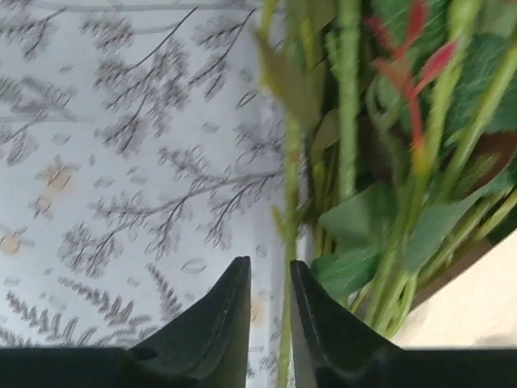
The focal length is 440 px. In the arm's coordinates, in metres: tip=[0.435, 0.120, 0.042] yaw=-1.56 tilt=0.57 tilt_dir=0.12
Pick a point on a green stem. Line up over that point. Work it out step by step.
Green stem: pixel (347, 101)
Spot straight below the gripper: (278, 233)
Offset right in the picture ≈ 0.022 m
Offset up in the picture ≈ 0.055 m
Picture right, in the arm's axes = (cos(yaw), sin(yaw)) = (cos(-1.56), sin(-1.56)) = (0.011, -1.000)
Picture up, in the arm's axes = (-sin(yaw), cos(yaw)) = (1.000, 0.011)
Move = offset right × picture right + offset up × picture up = 0.022 × (0.011, -1.000) + 0.055 × (1.000, 0.011) = (0.055, -0.021) m
New position = tip + move = (0.435, 0.120) + (0.055, -0.021) = (0.490, 0.099) m
Length of the move = √(0.055² + (-0.021)²) = 0.059 m
Already lined up (within 0.02 m)? 0.059 ≥ 0.02, so no
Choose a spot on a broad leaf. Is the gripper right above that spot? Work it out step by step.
Broad leaf: pixel (344, 271)
Spot straight below the gripper: (278, 233)
Offset right in the picture ≈ 0.023 m
Offset up in the picture ≈ 0.002 m
Picture right, in the arm's axes = (cos(yaw), sin(yaw)) = (cos(-1.56), sin(-1.56)) = (0.011, -1.000)
Picture up, in the arm's axes = (-sin(yaw), cos(yaw)) = (1.000, 0.011)
Move = offset right × picture right + offset up × picture up = 0.023 × (0.011, -1.000) + 0.002 × (1.000, 0.011) = (0.002, -0.023) m
New position = tip + move = (0.435, 0.120) + (0.002, -0.023) = (0.437, 0.097) m
Length of the move = √(0.002² + (-0.023)²) = 0.023 m
Lined up (within 0.02 m)? 0.023 ≥ 0.02, so no
